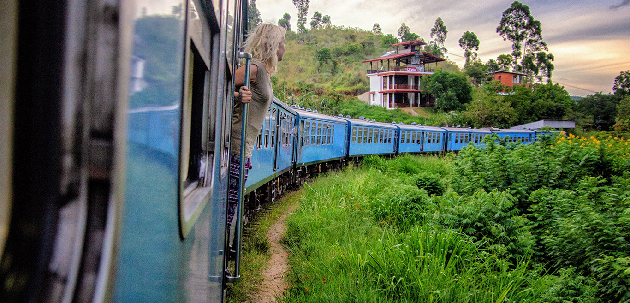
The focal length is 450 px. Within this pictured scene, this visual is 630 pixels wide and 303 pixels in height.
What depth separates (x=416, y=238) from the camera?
5000 millimetres

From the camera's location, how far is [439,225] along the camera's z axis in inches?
227

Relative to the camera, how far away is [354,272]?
4.50 m

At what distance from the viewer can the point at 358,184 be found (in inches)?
380

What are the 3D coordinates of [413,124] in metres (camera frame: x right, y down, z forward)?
(5.48, -1.48, 25.12)

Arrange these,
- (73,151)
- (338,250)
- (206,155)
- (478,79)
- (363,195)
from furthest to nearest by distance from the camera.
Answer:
(478,79)
(363,195)
(338,250)
(206,155)
(73,151)

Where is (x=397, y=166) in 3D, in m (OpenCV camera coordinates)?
(2.61, 0.47, 14.37)

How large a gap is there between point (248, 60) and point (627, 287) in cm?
406

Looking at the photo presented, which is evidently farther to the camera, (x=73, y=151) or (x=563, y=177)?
(x=563, y=177)

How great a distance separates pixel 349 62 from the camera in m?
76.8

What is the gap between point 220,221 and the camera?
2252 millimetres

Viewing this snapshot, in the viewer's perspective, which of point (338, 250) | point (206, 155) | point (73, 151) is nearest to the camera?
point (73, 151)

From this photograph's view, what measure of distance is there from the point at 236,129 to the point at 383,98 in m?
53.6

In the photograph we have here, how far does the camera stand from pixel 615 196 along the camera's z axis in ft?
18.9

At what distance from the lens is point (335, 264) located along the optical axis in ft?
15.9

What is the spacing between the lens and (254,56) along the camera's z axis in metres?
2.93

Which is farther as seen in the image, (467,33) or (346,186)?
(467,33)

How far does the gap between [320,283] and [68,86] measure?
4228mm

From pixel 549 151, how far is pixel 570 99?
173 feet

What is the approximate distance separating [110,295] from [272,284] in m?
4.88

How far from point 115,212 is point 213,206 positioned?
4.57 feet

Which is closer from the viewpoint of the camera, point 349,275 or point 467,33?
point 349,275

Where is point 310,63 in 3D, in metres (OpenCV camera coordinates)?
(-0.73, -14.74, 75.88)
